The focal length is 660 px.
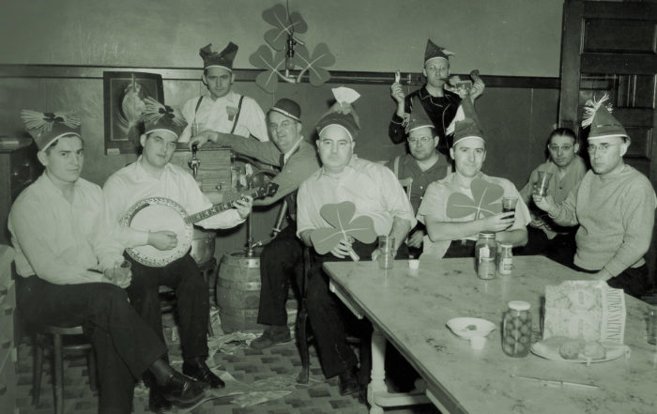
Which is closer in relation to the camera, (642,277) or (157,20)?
(642,277)

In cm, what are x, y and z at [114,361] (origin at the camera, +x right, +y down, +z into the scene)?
(-104, 75, 321)

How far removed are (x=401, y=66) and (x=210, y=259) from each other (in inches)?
110

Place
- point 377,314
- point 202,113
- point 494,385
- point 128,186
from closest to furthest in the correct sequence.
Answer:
point 494,385 < point 377,314 < point 128,186 < point 202,113

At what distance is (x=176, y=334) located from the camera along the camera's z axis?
471 cm

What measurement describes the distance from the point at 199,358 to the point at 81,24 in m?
3.26

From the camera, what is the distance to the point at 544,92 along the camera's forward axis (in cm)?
654

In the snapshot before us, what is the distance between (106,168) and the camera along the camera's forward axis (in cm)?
577

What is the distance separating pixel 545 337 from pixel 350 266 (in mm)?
1194

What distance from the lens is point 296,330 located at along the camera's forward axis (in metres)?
4.39

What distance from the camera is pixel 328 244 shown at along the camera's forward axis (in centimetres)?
367

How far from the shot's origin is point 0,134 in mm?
4344

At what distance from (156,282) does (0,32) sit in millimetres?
2750

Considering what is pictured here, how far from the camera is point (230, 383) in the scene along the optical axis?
3.90 m

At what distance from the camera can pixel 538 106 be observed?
6.55 meters

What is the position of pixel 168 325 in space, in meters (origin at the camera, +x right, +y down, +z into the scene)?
(-1.20, 0.88, 4.94)

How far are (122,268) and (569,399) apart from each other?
2445 mm

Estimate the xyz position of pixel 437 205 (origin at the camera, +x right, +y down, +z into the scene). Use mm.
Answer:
(621, -11, 3750)

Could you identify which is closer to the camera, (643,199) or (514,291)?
(514,291)

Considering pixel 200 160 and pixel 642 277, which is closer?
pixel 642 277

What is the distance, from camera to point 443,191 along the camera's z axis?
148 inches

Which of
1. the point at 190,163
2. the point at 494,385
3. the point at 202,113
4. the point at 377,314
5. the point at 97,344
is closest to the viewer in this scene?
the point at 494,385

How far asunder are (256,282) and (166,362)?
4.30 feet
